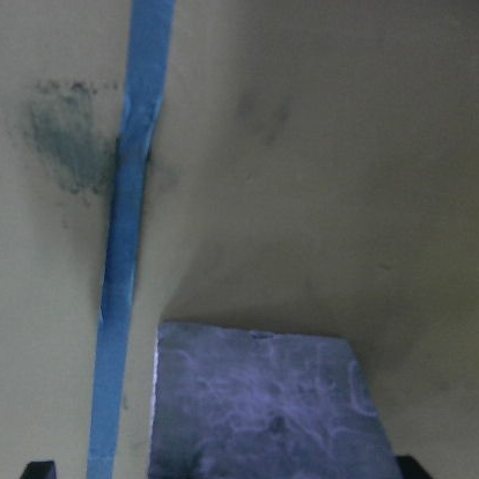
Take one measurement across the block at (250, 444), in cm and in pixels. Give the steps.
Physical size: about 6.0 cm
Opposite edges: (152, 438), (392, 453)
Size in pixels = sqrt((392 - 152)^2 + (453 - 438)^2) = 240 px
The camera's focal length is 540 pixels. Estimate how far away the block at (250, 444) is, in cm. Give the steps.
Distance from the camera = focal length * physical size / size in pixels = 540 * 6.0 / 240 = 13.5 cm
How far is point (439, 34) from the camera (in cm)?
12.9
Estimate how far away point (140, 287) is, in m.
0.166
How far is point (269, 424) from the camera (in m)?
0.137
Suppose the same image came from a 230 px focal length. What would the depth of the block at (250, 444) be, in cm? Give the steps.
Distance from the camera = focal length * physical size / size in pixels = 230 * 6.0 / 240 = 5.8 cm
